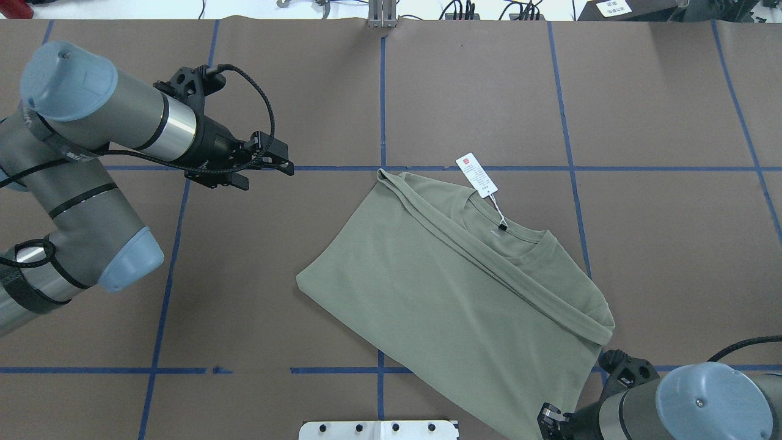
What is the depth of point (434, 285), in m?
0.803
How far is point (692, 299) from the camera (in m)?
0.806
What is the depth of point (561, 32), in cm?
103.1
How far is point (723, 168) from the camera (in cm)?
90.4
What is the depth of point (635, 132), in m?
0.935
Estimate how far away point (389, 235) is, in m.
0.834
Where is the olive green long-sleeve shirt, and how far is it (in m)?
(500, 311), 0.789 m
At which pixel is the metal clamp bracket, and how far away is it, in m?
(325, 4), 1.190 m
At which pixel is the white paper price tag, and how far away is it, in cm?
(477, 176), 89.3 cm
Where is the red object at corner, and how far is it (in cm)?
(11, 9), 112.0 cm
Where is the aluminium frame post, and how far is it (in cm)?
(381, 13), 99.1 cm
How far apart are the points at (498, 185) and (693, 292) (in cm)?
41.6
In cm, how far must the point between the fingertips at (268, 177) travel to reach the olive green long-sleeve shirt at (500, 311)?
47.6
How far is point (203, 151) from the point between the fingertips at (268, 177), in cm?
16.0
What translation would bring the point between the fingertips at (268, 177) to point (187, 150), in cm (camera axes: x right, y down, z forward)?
-4.9, -1.6, -16.7
